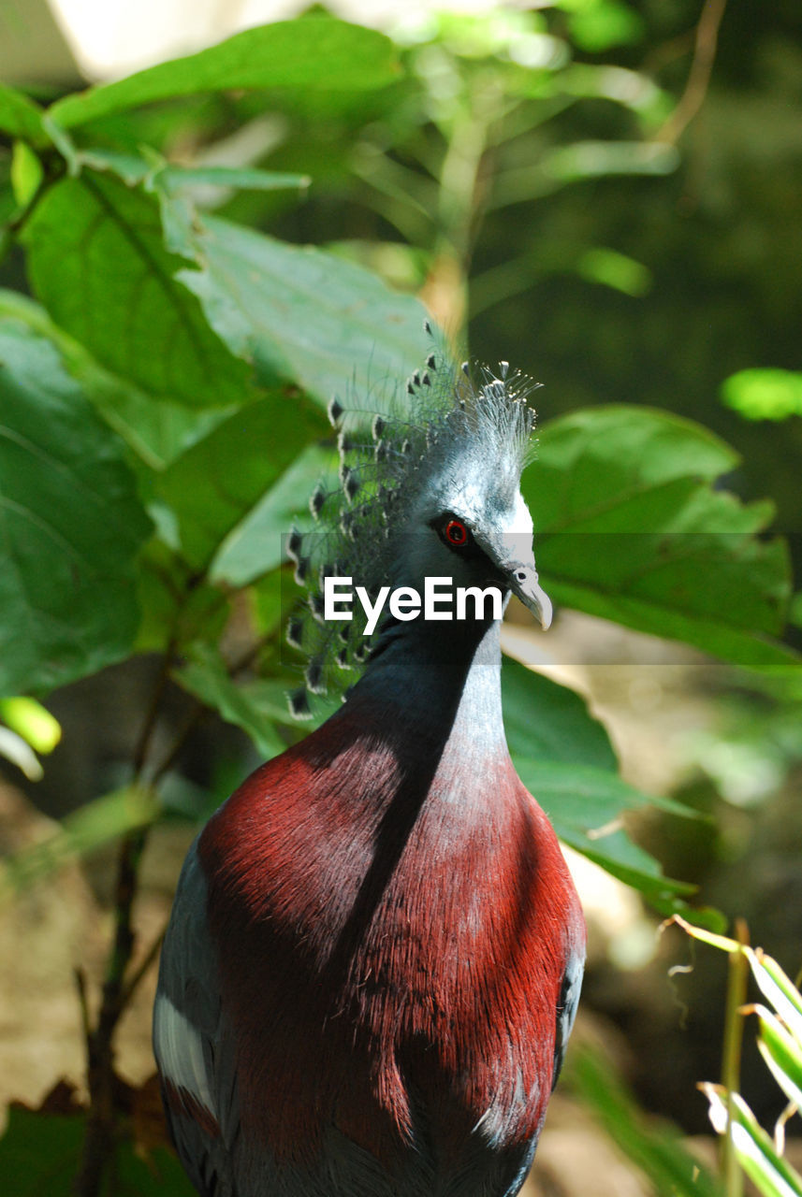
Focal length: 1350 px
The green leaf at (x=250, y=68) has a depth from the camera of 718 mm.
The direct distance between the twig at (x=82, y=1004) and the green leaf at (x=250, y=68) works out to 506 mm.
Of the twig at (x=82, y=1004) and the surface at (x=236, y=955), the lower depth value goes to the surface at (x=236, y=955).
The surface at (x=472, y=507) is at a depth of 514 mm.
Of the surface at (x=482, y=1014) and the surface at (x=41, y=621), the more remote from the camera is the surface at (x=41, y=621).
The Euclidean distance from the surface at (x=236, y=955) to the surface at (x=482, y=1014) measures 97 mm.
